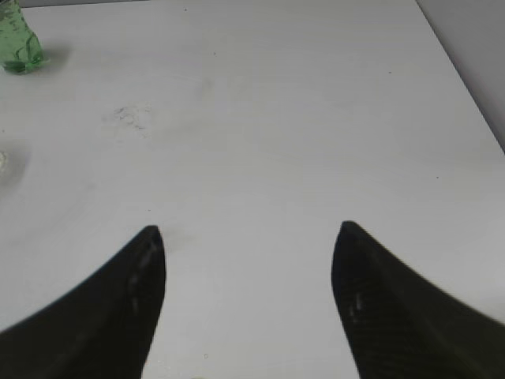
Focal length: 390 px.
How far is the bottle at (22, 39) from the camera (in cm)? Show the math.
Real span ~ 7.6 cm
Edges: (22, 15), (22, 73)
Span in the image = 73 - 15 = 58 px
Depth = focal length * real span / span in the image = 390 * 7.6 / 58 = 51.1 cm
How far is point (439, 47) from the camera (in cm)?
53.9
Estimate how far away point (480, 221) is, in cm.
37.6
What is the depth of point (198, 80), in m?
0.514
